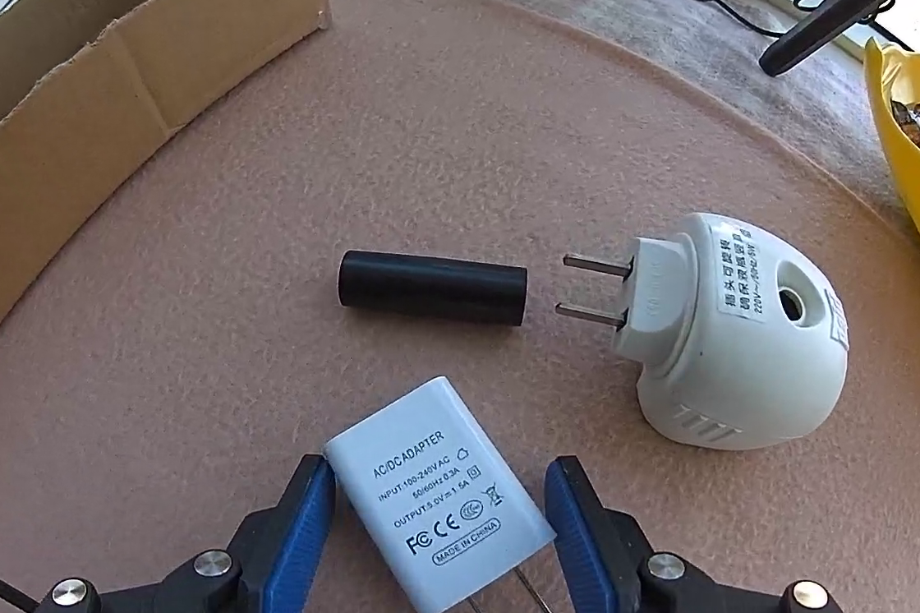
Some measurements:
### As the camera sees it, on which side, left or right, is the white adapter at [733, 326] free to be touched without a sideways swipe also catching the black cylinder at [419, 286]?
right

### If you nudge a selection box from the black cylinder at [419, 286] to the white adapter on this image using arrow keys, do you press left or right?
right

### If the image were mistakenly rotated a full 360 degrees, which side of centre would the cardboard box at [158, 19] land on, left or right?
left

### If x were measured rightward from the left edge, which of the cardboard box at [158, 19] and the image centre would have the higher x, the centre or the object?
the centre

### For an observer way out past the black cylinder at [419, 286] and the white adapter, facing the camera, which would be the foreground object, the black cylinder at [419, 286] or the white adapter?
the black cylinder

